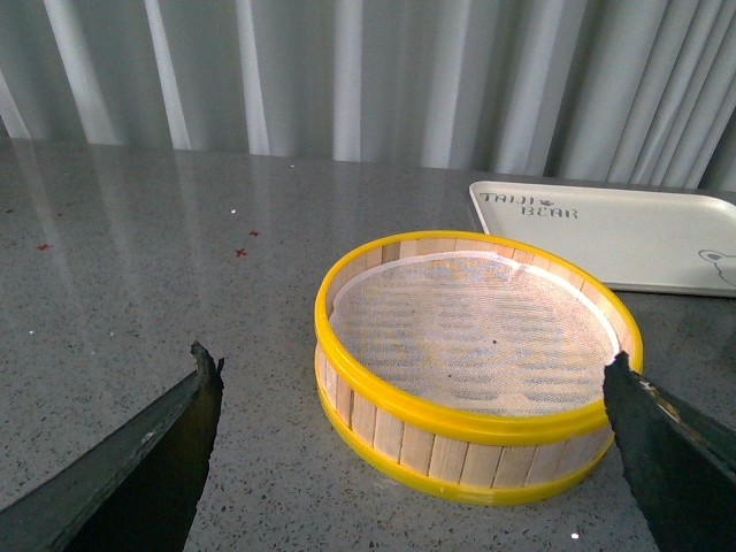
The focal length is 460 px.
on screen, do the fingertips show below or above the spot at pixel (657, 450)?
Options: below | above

above

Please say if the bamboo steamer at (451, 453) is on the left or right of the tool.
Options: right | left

right

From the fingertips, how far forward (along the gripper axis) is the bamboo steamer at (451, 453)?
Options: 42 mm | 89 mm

89 mm

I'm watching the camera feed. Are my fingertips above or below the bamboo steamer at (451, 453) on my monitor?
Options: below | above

above

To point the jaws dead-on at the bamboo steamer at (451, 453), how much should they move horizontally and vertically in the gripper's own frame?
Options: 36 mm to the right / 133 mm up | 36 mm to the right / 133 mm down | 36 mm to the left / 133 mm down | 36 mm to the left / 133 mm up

36 mm to the right / 133 mm down

